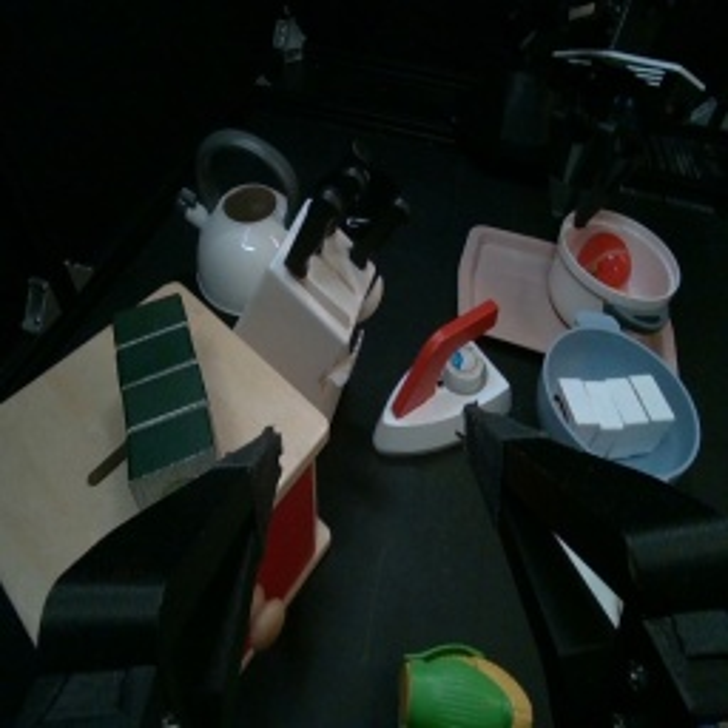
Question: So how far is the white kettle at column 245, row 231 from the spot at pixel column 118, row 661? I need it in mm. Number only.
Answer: 428

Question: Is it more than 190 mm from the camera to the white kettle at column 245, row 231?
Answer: yes

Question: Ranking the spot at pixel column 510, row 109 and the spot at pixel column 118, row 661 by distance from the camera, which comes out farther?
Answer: spot at pixel column 510, row 109

